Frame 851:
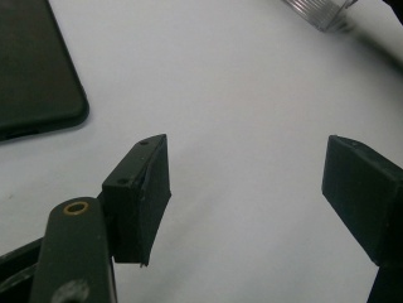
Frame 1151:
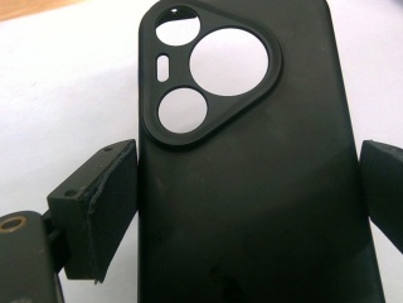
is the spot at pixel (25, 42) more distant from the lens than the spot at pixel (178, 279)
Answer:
yes
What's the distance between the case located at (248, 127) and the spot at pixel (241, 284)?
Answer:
Roughly 4.6 cm in a straight line.
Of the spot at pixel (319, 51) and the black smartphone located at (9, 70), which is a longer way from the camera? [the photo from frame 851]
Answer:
The spot at pixel (319, 51) is further.
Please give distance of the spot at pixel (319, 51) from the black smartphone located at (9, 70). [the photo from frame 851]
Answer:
roughly 28.9 cm
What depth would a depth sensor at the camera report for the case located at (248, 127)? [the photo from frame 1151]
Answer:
That's 8.6 cm.
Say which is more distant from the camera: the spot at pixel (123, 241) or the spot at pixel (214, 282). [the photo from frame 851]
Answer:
The spot at pixel (214, 282) is the more distant one.
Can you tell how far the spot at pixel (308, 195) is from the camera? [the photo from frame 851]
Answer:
That's 19.4 cm.
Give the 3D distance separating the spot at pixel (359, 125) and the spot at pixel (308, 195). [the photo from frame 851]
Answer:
Somewhere around 11.1 cm.
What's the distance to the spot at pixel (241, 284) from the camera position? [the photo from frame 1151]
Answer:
Close to 7.6 cm.
